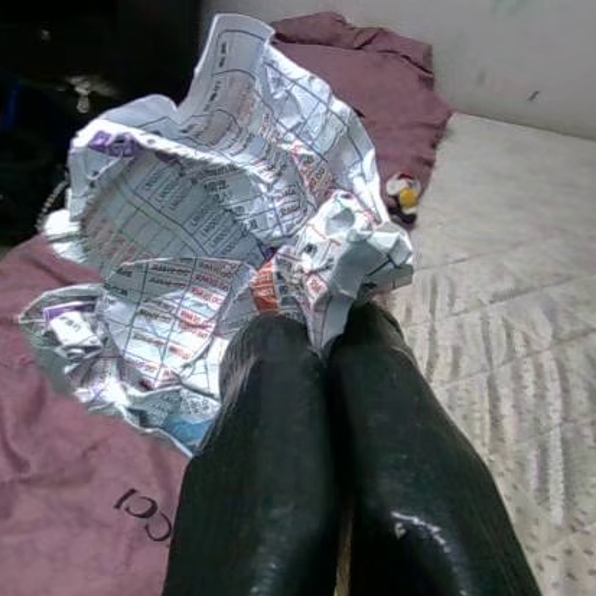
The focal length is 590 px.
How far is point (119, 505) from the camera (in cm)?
40.8
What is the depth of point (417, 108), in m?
1.111
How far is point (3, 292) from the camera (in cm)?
64.1
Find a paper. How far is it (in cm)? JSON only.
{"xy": [225, 205], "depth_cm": 11.8}
